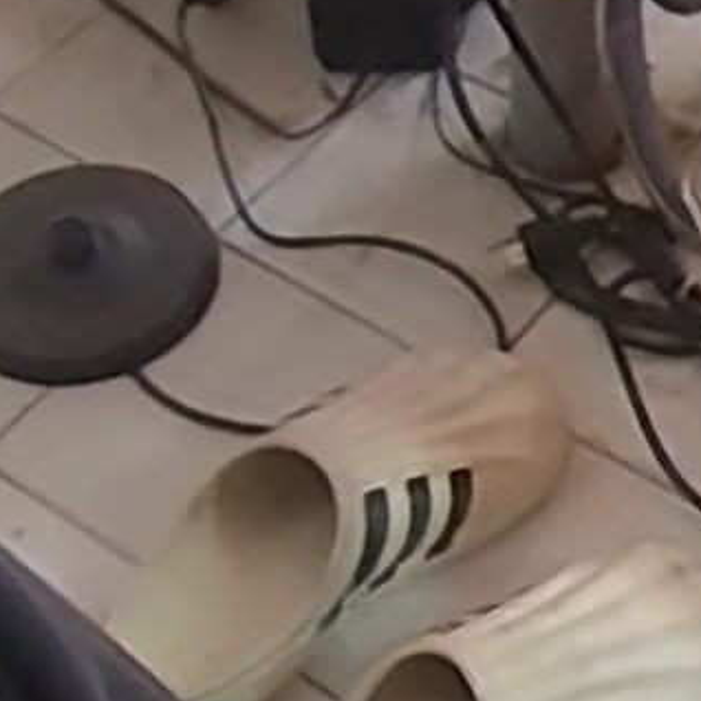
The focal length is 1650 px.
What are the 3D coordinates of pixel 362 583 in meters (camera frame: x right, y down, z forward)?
(0.006, 0.111, 0.783)

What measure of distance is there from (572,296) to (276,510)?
0.806ft

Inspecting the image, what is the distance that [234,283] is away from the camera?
957 millimetres

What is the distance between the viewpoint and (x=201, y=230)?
0.972 meters

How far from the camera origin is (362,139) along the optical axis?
40.58 inches

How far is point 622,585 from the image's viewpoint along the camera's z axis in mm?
757

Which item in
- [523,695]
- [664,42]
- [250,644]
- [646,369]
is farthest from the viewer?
[664,42]

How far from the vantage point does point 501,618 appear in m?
0.730

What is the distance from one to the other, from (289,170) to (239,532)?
0.933 feet

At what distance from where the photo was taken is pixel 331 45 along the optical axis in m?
1.044

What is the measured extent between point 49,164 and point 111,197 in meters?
0.054

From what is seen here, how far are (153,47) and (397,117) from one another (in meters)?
0.162

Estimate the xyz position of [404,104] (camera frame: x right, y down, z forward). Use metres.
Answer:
(0.034, -0.154, 1.048)

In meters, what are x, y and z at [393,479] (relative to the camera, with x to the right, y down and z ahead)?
(0.020, 0.061, 0.776)

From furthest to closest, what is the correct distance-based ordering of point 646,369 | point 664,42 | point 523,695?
point 664,42 > point 646,369 > point 523,695

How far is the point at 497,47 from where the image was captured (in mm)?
1055

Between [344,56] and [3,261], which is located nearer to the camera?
[3,261]

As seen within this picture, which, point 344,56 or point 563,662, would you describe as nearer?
point 563,662

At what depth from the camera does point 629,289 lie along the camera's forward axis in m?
0.932

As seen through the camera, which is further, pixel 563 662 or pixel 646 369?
pixel 646 369

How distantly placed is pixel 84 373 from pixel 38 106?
204mm

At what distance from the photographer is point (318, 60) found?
1050 millimetres

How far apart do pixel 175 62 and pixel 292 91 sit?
0.255 ft
